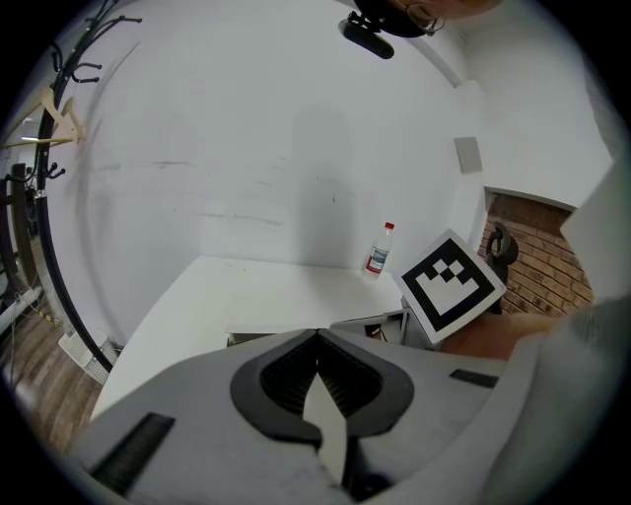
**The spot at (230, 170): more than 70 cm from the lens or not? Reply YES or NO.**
NO

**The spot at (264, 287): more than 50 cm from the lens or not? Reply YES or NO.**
NO

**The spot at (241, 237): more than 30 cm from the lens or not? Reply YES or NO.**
YES

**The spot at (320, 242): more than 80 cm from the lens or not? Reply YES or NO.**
NO

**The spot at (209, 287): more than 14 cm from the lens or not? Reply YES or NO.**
YES

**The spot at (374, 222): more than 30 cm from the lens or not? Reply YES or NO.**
YES

